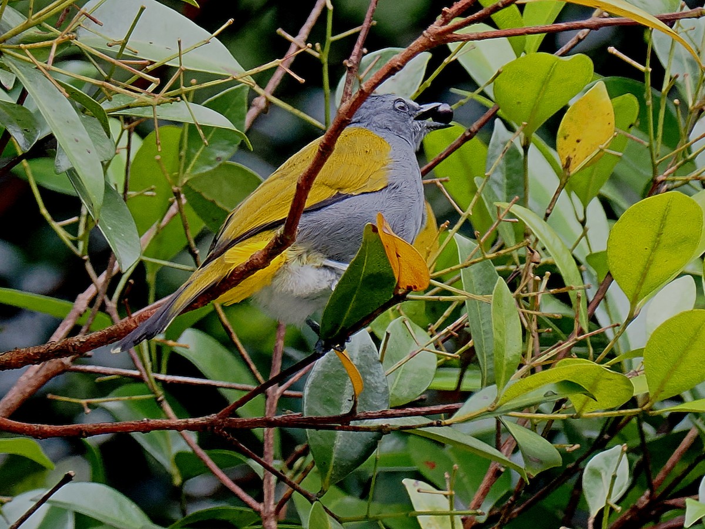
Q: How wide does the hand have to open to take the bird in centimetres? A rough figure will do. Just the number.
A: 5
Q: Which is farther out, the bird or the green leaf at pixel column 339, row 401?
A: bird
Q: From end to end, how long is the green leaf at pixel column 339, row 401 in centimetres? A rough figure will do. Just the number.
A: 6
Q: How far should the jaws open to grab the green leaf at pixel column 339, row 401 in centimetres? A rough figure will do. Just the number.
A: 3
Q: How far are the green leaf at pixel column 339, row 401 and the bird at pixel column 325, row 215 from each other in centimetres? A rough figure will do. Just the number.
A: 11
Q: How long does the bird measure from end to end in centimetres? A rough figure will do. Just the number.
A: 18
